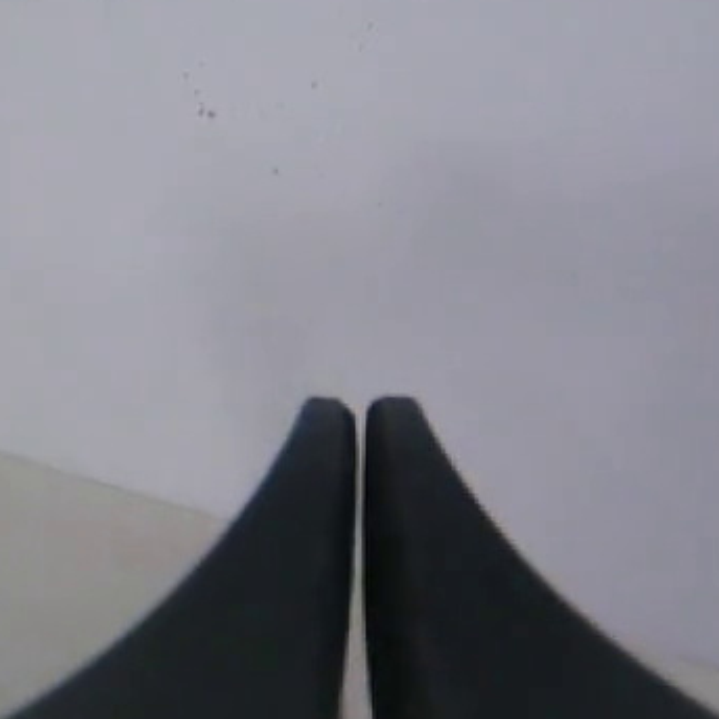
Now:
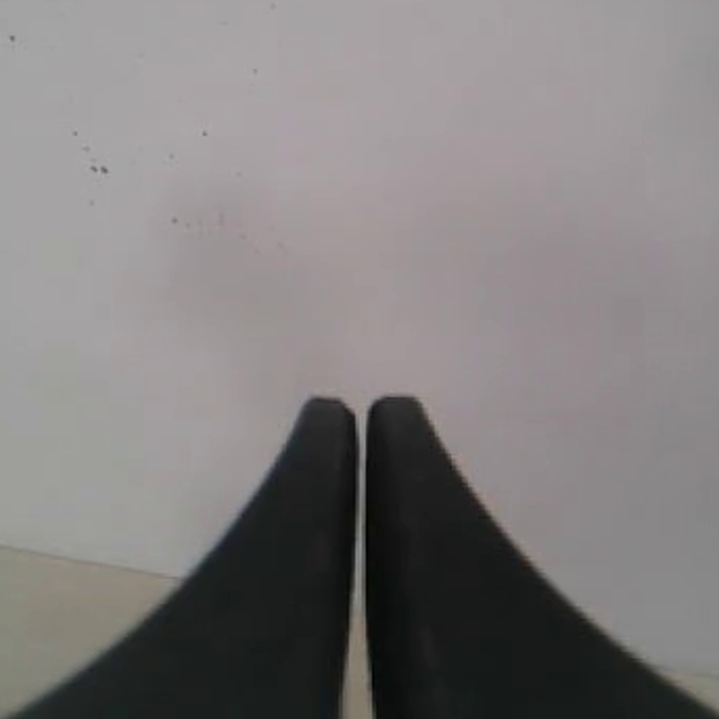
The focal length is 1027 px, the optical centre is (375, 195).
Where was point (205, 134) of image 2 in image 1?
[314, 87]
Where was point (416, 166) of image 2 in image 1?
[528, 137]
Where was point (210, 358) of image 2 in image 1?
[298, 312]
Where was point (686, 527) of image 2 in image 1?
out of view
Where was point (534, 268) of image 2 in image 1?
[641, 254]
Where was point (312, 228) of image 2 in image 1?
[413, 192]
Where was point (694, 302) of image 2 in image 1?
out of view
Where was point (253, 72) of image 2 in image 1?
[368, 27]
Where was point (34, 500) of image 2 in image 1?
[116, 432]
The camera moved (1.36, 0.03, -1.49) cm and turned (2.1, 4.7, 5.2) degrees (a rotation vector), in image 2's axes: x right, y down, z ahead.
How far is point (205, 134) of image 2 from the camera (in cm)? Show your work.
Match in image 1: (314, 87)
Lens distortion: small
With the camera's turn undone = (314, 87) rotated by (-2.1, -4.7, -5.2) degrees = (221, 134)
Parallax in x = 221 - 205 = 16 px
Pixels from centre = 221 - 375 = -154 px
Depth = (focal length * move right - pixels from centre * move ahead) / parallax = (1027 * 1.36 - (-154) * (-1.49)) / 16 = (1396.72 - 229.46) / 16 = 1167.26 / 16 = 73.0 cm
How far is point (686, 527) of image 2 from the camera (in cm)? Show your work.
Match in image 1: out of view, so can't triangulate
Depth: about 64.6 cm
